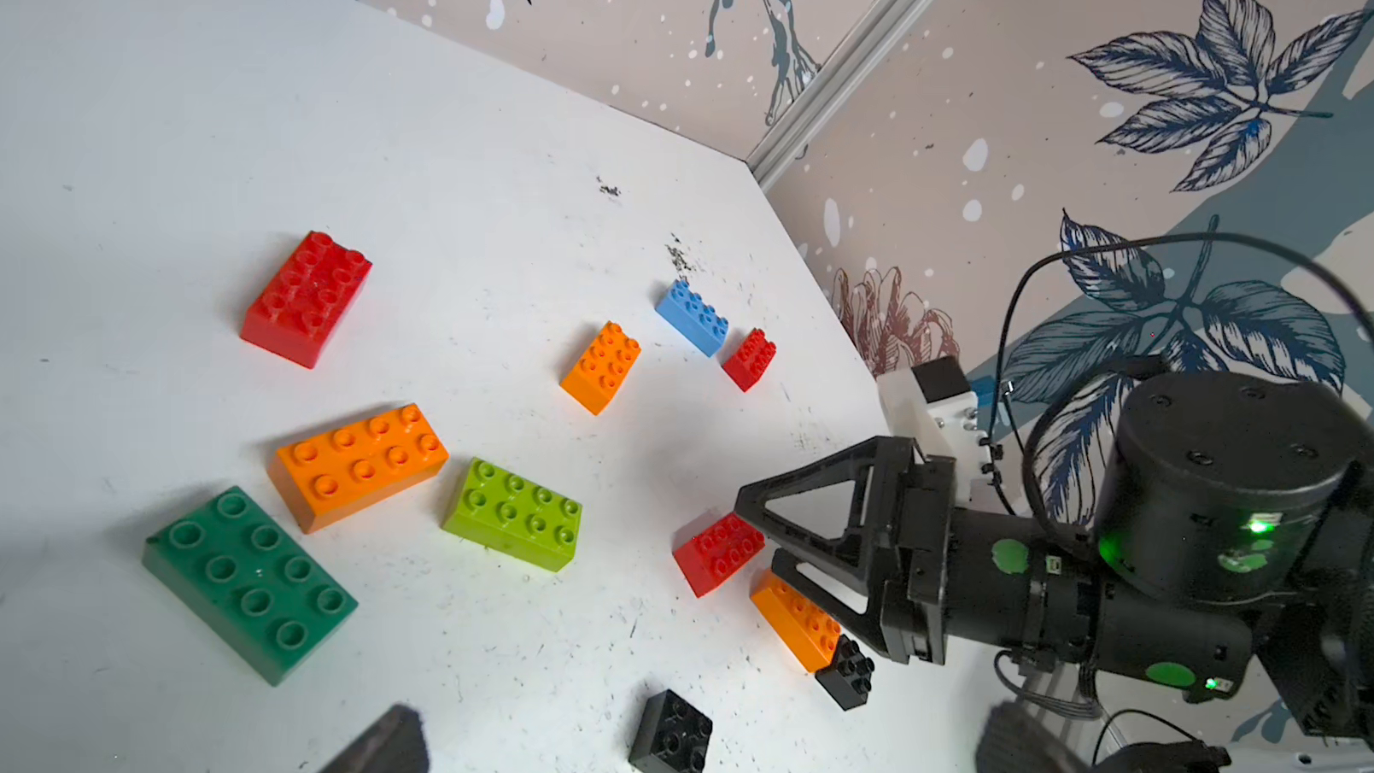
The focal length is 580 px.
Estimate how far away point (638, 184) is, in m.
0.600
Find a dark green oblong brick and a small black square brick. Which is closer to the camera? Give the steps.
Dark green oblong brick: pixel (248, 582), depth ~ 20.7 cm
Small black square brick: pixel (846, 671), depth ~ 38.5 cm
Compare the depths: 20.7 < 38.5
Answer: dark green oblong brick
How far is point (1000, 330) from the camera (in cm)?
69.7
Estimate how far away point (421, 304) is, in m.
0.344
